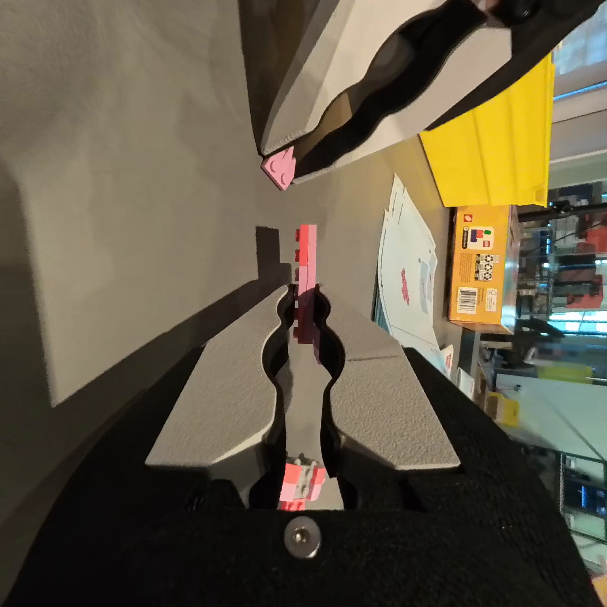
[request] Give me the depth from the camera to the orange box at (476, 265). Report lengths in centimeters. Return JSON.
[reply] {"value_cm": 40.0}
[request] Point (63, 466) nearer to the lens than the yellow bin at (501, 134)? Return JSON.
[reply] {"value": true}
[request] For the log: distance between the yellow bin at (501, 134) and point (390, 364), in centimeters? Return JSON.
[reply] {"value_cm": 29.6}
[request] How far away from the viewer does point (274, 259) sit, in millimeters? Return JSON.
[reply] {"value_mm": 158}
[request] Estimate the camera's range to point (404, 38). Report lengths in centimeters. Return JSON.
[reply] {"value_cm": 14.5}
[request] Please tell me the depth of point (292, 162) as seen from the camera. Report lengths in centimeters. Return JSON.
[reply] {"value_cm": 16.0}
